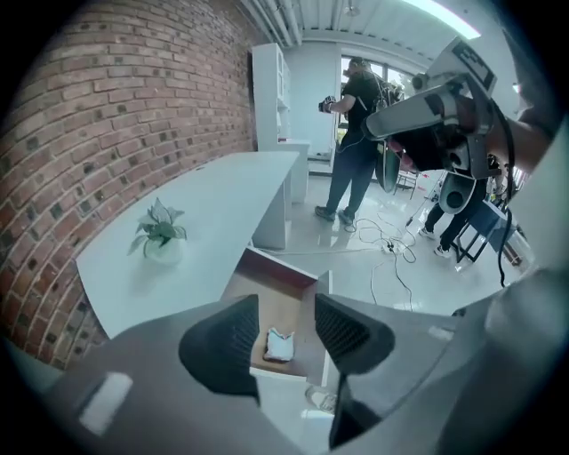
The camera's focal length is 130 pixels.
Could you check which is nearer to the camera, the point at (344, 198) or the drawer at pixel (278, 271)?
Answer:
The drawer at pixel (278, 271) is closer to the camera.
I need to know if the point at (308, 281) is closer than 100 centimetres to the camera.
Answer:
yes
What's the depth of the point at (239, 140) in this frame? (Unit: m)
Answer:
About 1.117 metres from the camera.
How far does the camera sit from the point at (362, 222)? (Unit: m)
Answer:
Estimated at 1.435 metres.
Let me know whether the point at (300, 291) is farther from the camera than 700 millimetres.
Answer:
no
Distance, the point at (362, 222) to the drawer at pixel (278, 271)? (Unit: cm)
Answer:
Estimated: 138.2 centimetres.
